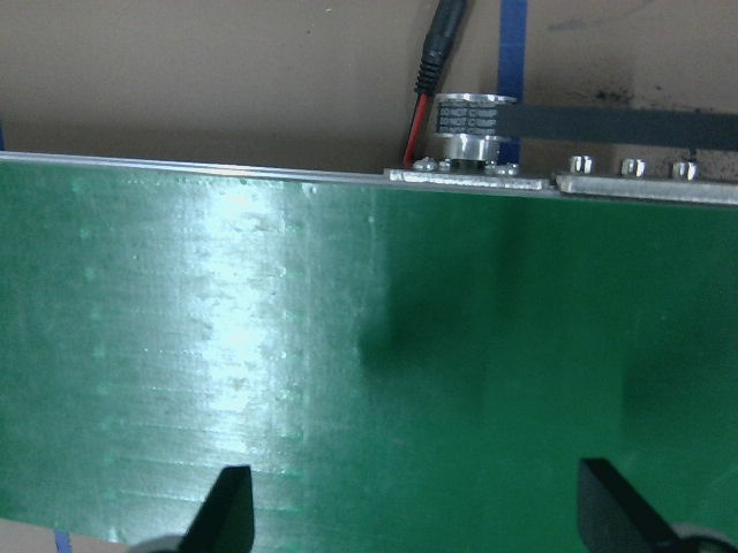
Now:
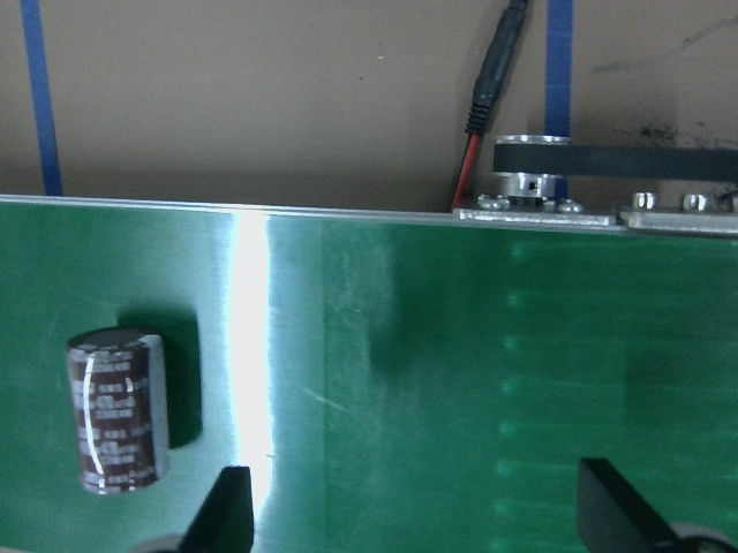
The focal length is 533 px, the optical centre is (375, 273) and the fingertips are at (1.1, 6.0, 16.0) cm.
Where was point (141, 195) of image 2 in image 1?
[93, 153]
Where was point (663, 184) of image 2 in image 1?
[616, 150]
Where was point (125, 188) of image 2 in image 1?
[74, 145]
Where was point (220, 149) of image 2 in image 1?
[168, 104]
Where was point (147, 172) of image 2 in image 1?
[96, 128]
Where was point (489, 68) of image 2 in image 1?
[439, 23]
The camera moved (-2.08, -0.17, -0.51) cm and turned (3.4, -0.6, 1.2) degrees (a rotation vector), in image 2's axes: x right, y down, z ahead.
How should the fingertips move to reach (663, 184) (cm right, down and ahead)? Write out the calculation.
In image 1: (616, 150)
Lens distortion: small
Without the rotation = (616, 150) rotated by (-3.4, 0.6, -1.2) degrees = (618, 177)
Disparity in x = 618 - 663 = -45 px
Pixels from centre = 618 - 375 = 243 px
Depth = (focal length * move right - pixels from centre * move ahead) / disparity = (533 * (-2.08) - 243 * (-0.51)) / (-45) = (-1108.64 - (-123.93)) / (-45) = -984.71 / (-45) = 21.9 cm
Right of the camera = (x - centre x) * depth / focal length = (663 - 375) * 21.9 / 533 = 11.8 cm
Down from the camera = (y - centre y) * depth / focal length = (184 - 273) * 21.9 / 533 = -3.7 cm
Offset = (right, down, depth) - fingertips = (11.8, -3.7, 21.9) - (1.1, 6.0, 16.0) = (10.7, -9.7, 5.9) cm
Between the fingers? no
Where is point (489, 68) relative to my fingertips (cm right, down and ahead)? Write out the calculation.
In image 1: (439, 23)
Lens distortion: small
Without the rotation = (439, 23) rotated by (-3.4, 0.6, -1.2) degrees = (438, 59)
Disparity in x = 438 - 489 = -51 px
Pixels from centre = 438 - 375 = 63 px
Depth = (focal length * move right - pixels from centre * move ahead) / disparity = (533 * (-2.08) - 63 * (-0.51)) / (-51) = (-1108.64 - (-32.13)) / (-51) = -1076.51 / (-51) = 21.1 cm
Right of the camera = (x - centre x) * depth / focal length = (489 - 375) * 21.1 / 533 = 4.5 cm
Down from the camera = (y - centre y) * depth / focal length = (68 - 273) * 21.1 / 533 = -8.1 cm
Offset = (right, down, depth) - fingertips = (4.5, -8.1, 21.1) - (1.1, 6.0, 16.0) = (3.4, -14.1, 5.1) cm
Between the fingers? no
